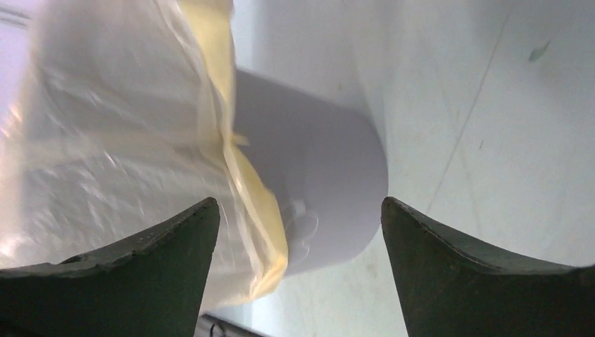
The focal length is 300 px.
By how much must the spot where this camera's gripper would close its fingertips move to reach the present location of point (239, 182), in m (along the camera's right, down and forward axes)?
(-0.033, -0.009, 0.026)

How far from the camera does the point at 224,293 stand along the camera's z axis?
205 millimetres

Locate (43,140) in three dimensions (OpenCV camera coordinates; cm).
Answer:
(-12.2, -1.3, 14.2)

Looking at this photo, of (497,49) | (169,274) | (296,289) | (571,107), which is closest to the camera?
(169,274)

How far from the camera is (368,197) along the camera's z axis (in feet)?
0.921

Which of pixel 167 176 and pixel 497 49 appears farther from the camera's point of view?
pixel 497 49

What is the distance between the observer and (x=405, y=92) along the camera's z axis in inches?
11.26

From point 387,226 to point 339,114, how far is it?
16.6 cm

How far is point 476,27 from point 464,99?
0.186 feet

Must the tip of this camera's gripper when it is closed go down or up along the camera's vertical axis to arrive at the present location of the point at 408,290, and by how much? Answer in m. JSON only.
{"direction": "down", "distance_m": 0.029}

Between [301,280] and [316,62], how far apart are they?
293mm

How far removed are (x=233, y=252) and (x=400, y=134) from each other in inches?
7.44

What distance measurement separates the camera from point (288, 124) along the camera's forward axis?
22.8 cm

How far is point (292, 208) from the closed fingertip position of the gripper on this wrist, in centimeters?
7.3

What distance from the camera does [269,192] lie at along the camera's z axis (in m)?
0.190

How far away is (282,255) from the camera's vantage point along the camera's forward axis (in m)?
0.200

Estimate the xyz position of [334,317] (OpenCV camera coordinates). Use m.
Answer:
(0.040, 0.172, 0.349)

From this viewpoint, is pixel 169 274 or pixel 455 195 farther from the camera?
pixel 455 195

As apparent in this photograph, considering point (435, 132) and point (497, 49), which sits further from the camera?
point (435, 132)

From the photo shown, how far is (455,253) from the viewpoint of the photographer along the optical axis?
8.2cm

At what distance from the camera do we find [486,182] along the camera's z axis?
224mm

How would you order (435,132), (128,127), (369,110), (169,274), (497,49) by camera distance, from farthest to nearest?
(369,110) > (435,132) > (497,49) > (128,127) > (169,274)

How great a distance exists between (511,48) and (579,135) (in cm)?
7.6

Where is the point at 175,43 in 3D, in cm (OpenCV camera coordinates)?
(-7.0, -7.1, 17.0)

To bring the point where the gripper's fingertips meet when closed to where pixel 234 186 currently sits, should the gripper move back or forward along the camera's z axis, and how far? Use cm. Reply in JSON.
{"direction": "forward", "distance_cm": 3.0}

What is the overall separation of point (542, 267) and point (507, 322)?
0.017 metres

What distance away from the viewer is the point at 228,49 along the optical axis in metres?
0.171
